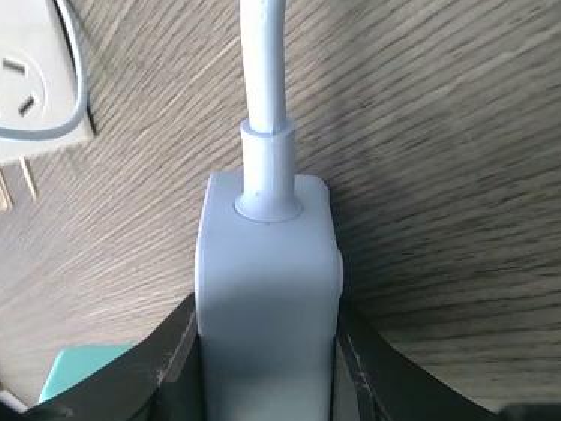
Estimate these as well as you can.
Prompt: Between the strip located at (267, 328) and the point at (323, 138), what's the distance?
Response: 0.049 m.

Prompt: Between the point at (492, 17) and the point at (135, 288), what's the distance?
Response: 0.194 m.

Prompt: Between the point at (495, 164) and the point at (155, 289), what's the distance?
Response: 0.165 m.

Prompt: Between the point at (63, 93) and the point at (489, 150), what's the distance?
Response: 0.163 m.

